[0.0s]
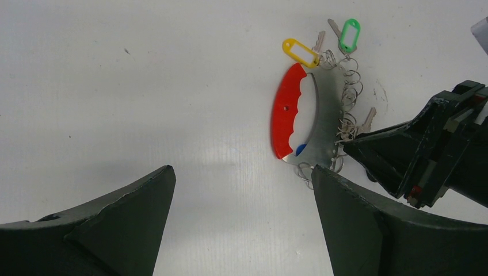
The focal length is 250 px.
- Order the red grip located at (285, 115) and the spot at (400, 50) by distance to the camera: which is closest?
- The red grip located at (285, 115)
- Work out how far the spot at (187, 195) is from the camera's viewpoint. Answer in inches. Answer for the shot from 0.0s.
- Around 10.3 inches
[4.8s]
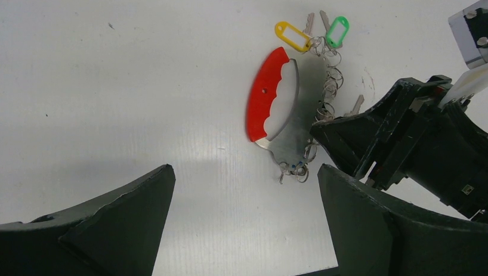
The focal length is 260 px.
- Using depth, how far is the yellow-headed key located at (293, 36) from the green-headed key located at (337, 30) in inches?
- Around 2.6 inches
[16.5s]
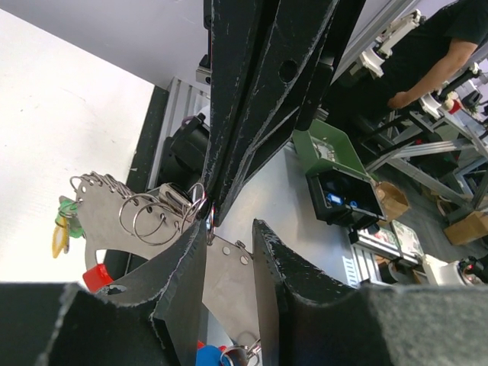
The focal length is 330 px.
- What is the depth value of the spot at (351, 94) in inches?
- Around 79.8 inches
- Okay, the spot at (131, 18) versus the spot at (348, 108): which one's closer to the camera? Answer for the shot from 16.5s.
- The spot at (131, 18)
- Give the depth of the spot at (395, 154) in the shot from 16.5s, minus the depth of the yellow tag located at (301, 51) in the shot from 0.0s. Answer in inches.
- 98.6 inches
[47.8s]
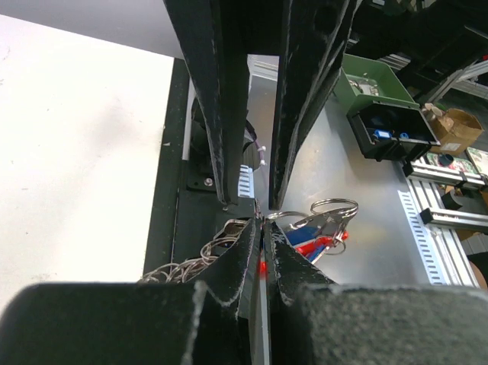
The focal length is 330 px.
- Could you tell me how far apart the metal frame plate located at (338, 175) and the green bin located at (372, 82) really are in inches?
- Around 15.8 inches
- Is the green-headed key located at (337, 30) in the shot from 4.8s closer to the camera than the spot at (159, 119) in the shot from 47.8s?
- Yes
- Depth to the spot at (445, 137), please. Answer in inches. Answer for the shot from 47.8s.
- Around 85.9 inches
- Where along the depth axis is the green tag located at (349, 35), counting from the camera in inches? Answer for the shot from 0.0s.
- Around 12.8 inches
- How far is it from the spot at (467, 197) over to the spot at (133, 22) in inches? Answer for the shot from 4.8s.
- Around 12.7 inches
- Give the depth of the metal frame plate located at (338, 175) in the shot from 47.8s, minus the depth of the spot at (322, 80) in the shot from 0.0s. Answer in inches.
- 14.3 inches
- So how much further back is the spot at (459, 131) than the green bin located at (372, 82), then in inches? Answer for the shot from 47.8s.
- Around 48.9 inches
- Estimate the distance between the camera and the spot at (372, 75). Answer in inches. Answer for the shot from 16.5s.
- Around 74.2 inches
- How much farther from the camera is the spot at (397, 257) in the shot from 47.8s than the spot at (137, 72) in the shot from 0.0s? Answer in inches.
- 13.2 inches
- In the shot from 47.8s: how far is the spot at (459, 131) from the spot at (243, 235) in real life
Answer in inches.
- Around 100.2 inches
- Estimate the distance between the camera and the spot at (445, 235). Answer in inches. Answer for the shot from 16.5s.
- Around 137.9 inches
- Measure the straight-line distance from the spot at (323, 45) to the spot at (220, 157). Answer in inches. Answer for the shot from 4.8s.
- Around 7.6 inches
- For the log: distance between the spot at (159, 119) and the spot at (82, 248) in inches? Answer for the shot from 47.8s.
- Around 10.6 inches
